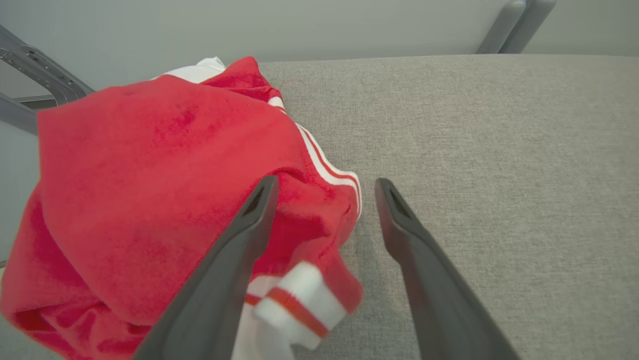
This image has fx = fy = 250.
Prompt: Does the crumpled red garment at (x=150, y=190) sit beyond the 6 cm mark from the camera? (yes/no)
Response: yes

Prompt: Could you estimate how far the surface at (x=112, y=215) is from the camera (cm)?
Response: 8.1 cm

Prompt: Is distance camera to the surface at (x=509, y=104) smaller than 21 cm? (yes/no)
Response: yes

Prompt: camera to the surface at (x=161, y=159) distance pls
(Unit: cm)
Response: 9.2 cm

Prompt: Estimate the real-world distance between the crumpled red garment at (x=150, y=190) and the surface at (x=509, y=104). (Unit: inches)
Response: 8.1 in

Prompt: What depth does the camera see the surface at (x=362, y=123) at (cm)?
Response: 16.0 cm

